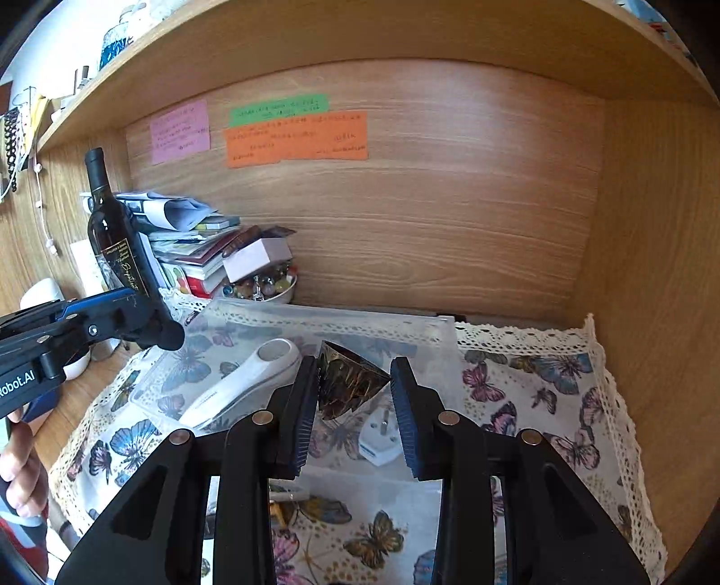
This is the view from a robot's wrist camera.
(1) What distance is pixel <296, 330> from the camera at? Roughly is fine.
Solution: About 34 cm.
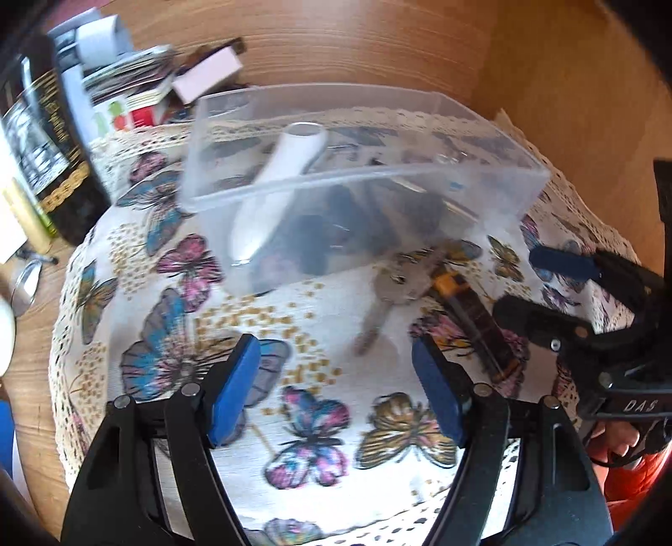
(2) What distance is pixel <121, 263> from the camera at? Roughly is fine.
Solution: About 14 cm.
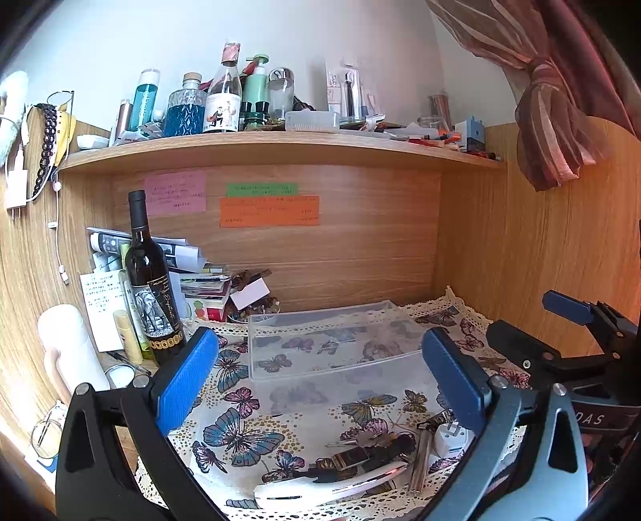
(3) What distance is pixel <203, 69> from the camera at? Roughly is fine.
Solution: About 37 cm.
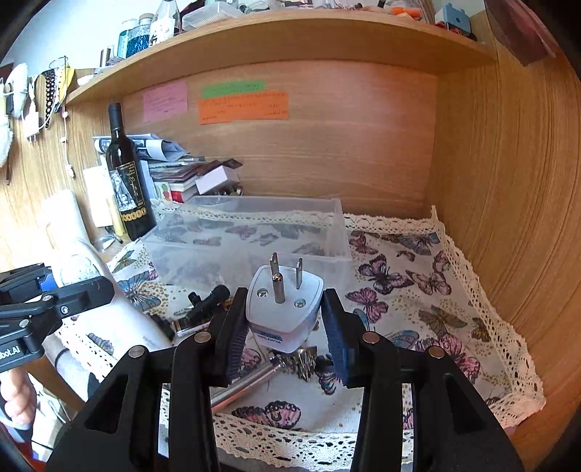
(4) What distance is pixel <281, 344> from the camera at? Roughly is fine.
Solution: About 10 cm.
